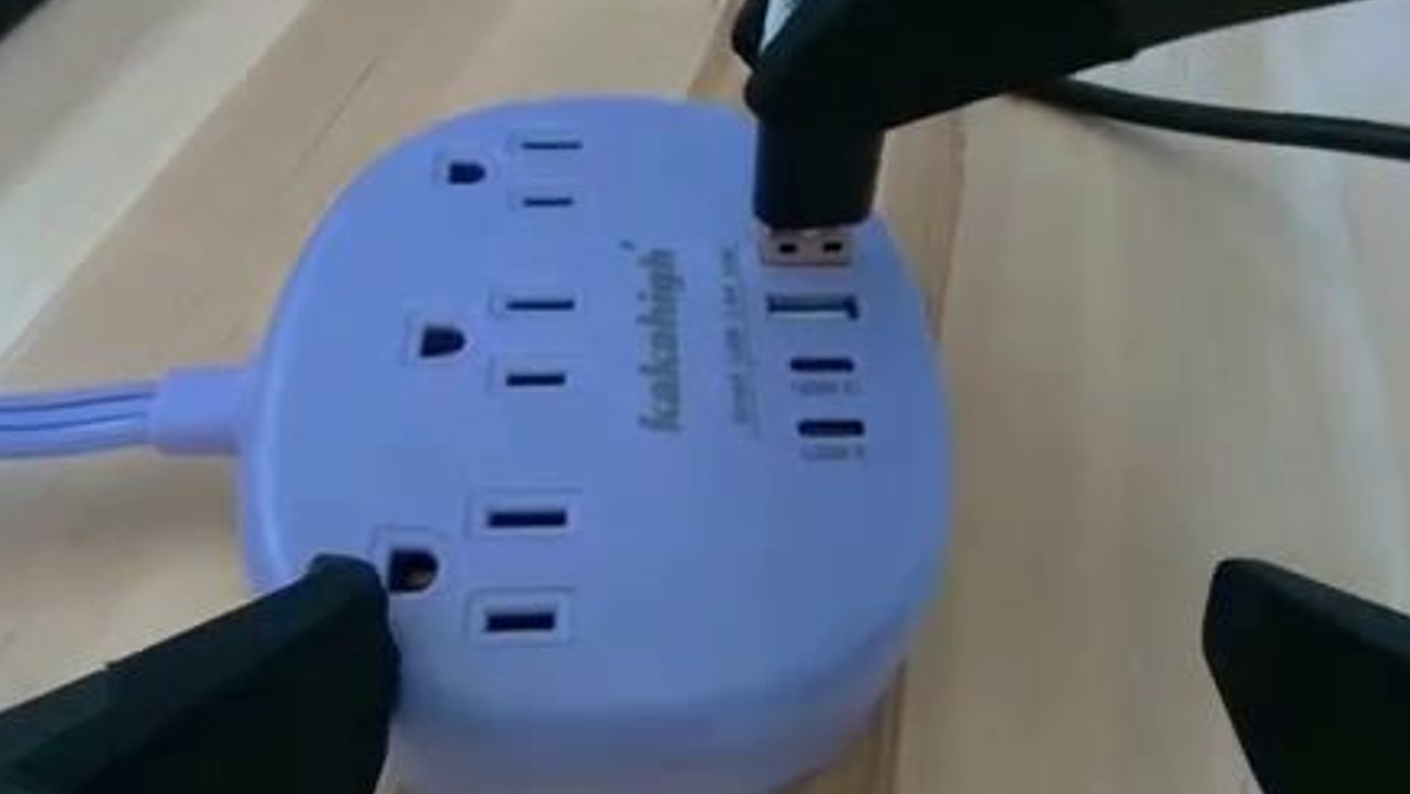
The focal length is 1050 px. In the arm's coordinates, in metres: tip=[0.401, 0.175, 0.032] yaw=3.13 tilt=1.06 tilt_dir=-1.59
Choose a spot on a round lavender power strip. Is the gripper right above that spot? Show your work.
Round lavender power strip: pixel (617, 471)
Spot straight below the gripper: (818, 599)
Error right in the image ≈ -0.021 m
Error up in the image ≈ 0.014 m
Image right, in the arm's axes = (cos(yaw), sin(yaw)) = (cos(3.13), sin(3.13)) = (-1.000, 0.012)
Image up, in the arm's axes = (-sin(yaw), cos(yaw)) = (-0.012, -1.000)
Move = error right × image right + error up × image up = -0.021 × (-1.000, 0.012) + 0.014 × (-0.012, -1.000) = (0.021, -0.014) m
New position = tip + move = (0.401, 0.175) + (0.021, -0.014) = (0.422, 0.161) m
Length of the move = √(0.021² + (-0.014)²) = 0.025 m
Lined up (within 0.02 m)? 0.025 ≥ 0.02, so no
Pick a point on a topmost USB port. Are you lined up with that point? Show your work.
Topmost USB port: pixel (808, 309)
Spot straight below the gripper: (818, 599)
Error right in the image ≈ 0.002 m
Error up in the image ≈ 0.040 m
Image right, in the arm's axes = (cos(yaw), sin(yaw)) = (cos(3.13), sin(3.13)) = (-1.000, 0.012)
Image up, in the arm's axes = (-sin(yaw), cos(yaw)) = (-0.012, -1.000)
Move = error right × image right + error up × image up = 0.002 × (-1.000, 0.012) + 0.040 × (-0.012, -1.000) = (-0.002, -0.040) m
New position = tip + move = (0.401, 0.175) + (-0.002, -0.040) = (0.399, 0.135) m
Length of the move = √((-0.002)² + (-0.040)²) = 0.040 m
Lined up (within 0.02 m)? 0.040 ≥ 0.02, so no
